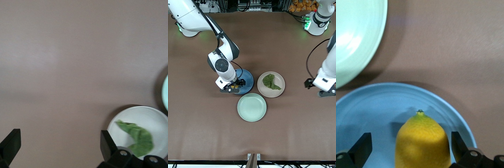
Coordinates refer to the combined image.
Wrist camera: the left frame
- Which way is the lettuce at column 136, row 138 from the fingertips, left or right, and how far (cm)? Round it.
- Something like 22 cm right.
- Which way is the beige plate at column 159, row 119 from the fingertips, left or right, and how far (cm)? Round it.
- Something like 29 cm right.
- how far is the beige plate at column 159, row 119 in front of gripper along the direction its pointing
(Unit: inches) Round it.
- Roughly 10 in ahead of the tips.
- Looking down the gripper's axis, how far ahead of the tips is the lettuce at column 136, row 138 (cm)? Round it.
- 24 cm.
